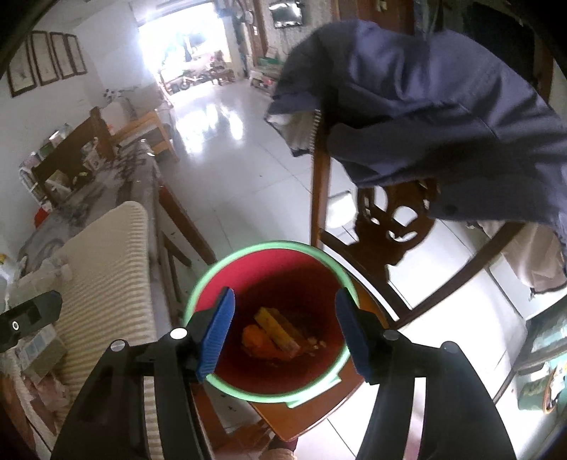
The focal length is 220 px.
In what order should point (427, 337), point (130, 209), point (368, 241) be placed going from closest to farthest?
1. point (130, 209)
2. point (368, 241)
3. point (427, 337)

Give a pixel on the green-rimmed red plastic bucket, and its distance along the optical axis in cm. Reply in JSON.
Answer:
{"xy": [340, 272], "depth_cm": 29.6}

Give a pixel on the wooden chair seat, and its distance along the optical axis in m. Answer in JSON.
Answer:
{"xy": [301, 418], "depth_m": 0.359}

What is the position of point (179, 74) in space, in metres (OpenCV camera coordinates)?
(-2.451, -3.831, 3.563)

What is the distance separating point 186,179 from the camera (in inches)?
65.12

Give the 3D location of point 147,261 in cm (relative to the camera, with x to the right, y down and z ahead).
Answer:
(-20.4, 3.5, 27.7)

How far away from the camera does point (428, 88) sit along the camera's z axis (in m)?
0.151

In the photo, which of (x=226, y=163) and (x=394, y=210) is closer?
(x=394, y=210)

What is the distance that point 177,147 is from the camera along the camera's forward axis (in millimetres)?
2089

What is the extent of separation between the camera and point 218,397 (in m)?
0.715

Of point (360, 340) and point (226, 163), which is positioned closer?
point (360, 340)

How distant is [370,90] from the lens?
202mm

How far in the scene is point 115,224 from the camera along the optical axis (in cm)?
32.3

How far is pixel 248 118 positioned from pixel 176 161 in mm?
970

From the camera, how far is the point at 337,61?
218 millimetres

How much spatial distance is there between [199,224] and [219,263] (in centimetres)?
107.9

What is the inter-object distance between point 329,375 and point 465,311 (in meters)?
1.040

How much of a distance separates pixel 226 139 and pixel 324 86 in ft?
6.387

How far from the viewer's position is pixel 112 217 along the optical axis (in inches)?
13.29
